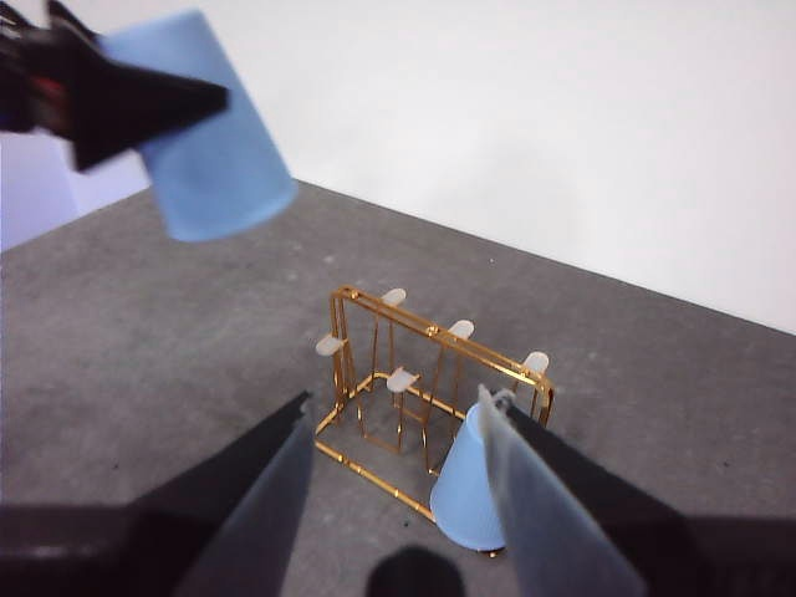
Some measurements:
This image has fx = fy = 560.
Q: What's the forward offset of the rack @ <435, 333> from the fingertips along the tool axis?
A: 13.1 inches
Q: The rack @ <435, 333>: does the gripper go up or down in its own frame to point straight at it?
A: down
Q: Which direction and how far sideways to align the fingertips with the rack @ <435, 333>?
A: right 1.0 inches
